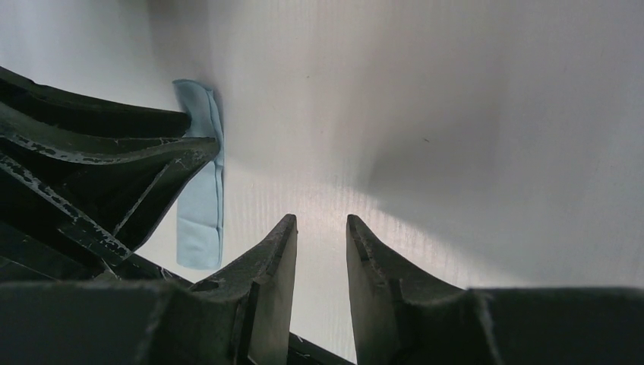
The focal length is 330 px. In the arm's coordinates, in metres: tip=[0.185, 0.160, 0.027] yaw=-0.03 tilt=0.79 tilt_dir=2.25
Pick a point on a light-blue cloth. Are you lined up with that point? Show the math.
Light-blue cloth: at (201, 205)
Spot straight below the gripper: (346, 204)
Gap right in the image ≈ -0.118 m
Gap up in the image ≈ -0.027 m
Image right, in the arm's axes = (cos(yaw), sin(yaw)) = (cos(-0.03), sin(-0.03)) = (1.000, -0.030)
Image up, in the arm's axes = (-sin(yaw), cos(yaw)) = (0.030, 1.000)
Move = gap right × image right + gap up × image up = -0.118 × (1.000, -0.030) + (-0.027) × (0.030, 1.000) = (-0.119, -0.023) m
Goal = tip + move = (0.185, 0.160) + (-0.119, -0.023) = (0.066, 0.137) m
Length of the move = √((-0.119)² + (-0.023)²) = 0.121 m
Lined up (within 0.02 m)? 0.121 ≥ 0.02, so no
